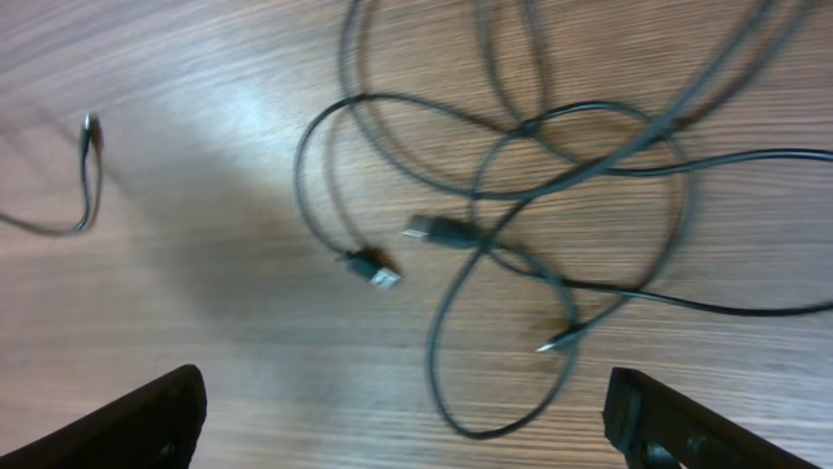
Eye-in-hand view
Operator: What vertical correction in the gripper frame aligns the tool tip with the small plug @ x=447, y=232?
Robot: 3.1 cm down
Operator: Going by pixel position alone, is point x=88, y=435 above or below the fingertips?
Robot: below
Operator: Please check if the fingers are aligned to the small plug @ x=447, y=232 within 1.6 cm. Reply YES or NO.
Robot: NO
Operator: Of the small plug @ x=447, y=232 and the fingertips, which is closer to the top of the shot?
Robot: the small plug @ x=447, y=232
